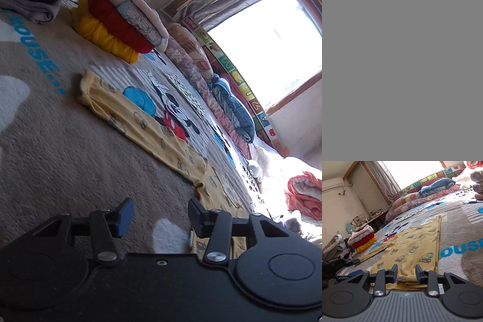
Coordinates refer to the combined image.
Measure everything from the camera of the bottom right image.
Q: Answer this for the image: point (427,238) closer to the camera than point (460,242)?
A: no
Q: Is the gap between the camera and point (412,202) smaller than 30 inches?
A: no
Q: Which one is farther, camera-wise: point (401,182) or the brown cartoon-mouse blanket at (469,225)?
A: point (401,182)
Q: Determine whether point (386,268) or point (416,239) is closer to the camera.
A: point (386,268)
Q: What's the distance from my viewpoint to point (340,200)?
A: approx. 69.9 inches
